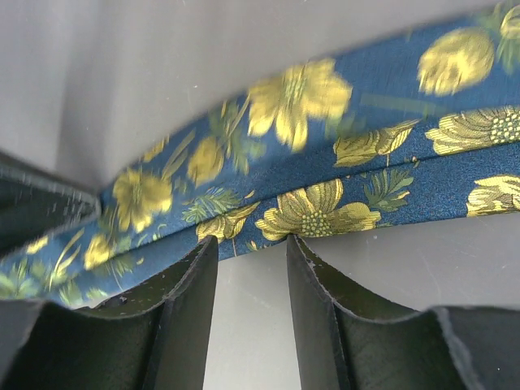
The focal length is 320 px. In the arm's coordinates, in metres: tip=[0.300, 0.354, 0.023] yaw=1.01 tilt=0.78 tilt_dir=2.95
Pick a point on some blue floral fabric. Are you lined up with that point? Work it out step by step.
Blue floral fabric: at (396, 130)
Going straight down, the gripper lands at: (252, 240)
Error right in the picture ≈ 0.059 m
Error up in the picture ≈ 0.050 m
Picture right, in the arm's axes = (cos(yaw), sin(yaw)) = (cos(1.01), sin(1.01)) = (0.532, 0.847)
Picture up, in the arm's axes = (-sin(yaw), cos(yaw)) = (-0.847, 0.532)
Move = error right × picture right + error up × picture up = 0.059 × (0.532, 0.847) + 0.050 × (-0.847, 0.532) = (-0.011, 0.077) m
New position = tip + move = (0.300, 0.354) + (-0.011, 0.077) = (0.289, 0.431) m
Length of the move = √((-0.011)² + 0.077²) = 0.078 m
Lined up (within 0.02 m)? 0.078 ≥ 0.02, so no
